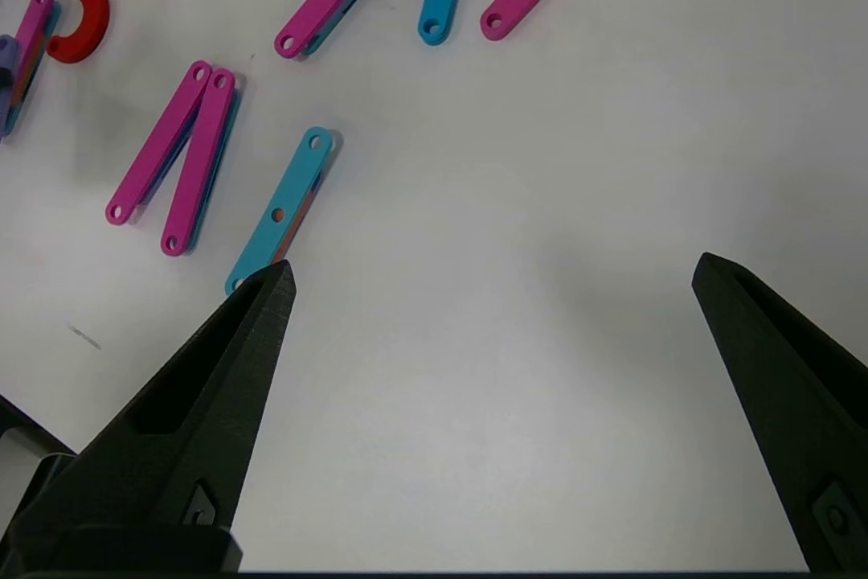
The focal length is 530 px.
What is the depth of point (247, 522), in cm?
31.4
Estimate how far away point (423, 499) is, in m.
0.283
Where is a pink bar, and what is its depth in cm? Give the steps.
Position in the image: (183, 103)
Edge pixels: (113, 223), (208, 64)
Span in pixels = √((208 − 113)² + (223 − 64)²) = 185 px
Physical span ≈ 12.8 cm
Depth = focal length × physical span / span in pixels = 530 × 12.8 / 185 = 36.7 cm
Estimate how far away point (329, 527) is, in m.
0.297
